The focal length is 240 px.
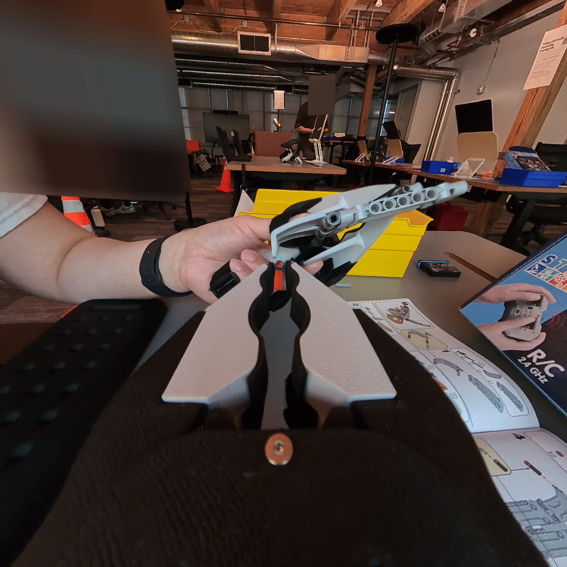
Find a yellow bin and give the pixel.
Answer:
(389, 245)

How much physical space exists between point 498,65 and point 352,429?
753.8 centimetres

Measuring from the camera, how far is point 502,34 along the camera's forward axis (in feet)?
14.41

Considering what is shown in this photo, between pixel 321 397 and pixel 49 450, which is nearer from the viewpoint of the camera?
pixel 321 397

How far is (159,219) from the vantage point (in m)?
3.15

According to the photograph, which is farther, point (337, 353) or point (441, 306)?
point (441, 306)

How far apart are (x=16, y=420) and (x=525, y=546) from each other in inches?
9.85

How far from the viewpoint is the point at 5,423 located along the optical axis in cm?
15.4

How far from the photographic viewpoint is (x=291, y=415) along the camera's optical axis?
18.7cm

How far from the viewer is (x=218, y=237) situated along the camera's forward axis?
21.9 cm

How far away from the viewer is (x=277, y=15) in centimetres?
454.1

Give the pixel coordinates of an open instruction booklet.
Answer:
[429,368]

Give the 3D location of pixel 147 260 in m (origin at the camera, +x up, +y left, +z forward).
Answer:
(0.023, 0.138, 0.242)

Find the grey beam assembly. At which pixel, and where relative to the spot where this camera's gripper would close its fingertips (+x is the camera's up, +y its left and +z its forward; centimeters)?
(362, 211), offset (3.5, -5.5, 0.8)

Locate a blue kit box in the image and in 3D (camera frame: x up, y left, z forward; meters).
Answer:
[527,322], at (-0.034, -0.212, 0.207)

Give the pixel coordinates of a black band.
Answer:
(150, 267)

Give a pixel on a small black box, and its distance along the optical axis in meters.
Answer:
[439,268], 0.412 meters

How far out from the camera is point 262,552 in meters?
0.04

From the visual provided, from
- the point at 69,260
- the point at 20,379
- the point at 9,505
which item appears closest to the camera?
the point at 9,505

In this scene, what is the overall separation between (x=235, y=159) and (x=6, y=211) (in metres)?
1.75

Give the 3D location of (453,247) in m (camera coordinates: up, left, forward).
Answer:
(0.080, -0.384, 0.538)

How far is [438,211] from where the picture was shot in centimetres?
302.7

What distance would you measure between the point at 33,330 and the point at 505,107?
23.309ft
